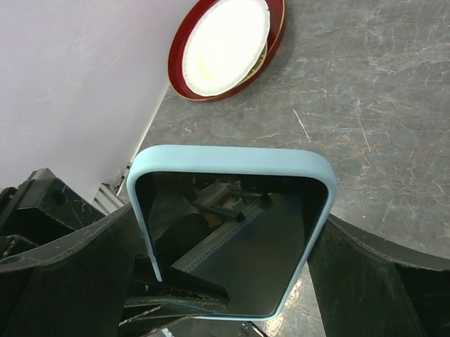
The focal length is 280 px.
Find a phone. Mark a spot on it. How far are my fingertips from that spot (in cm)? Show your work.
Where the fingertips would meet: at (220, 207), depth ≈ 14.9 cm
Phone: at (233, 217), depth ≈ 11.8 cm
Forward = object depth - fingertip depth = 11.8 - 14.9 = -3.1 cm
Right of the fingertips ≈ 0.6 cm
Down from the fingertips ≈ 0.0 cm
Total distance = √(forward² + right² + down²) = √((-3.1)² + 0.6² + 0.0²) = 3.2 cm
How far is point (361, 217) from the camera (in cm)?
37.0
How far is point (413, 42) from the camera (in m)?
0.39
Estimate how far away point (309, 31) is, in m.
0.49
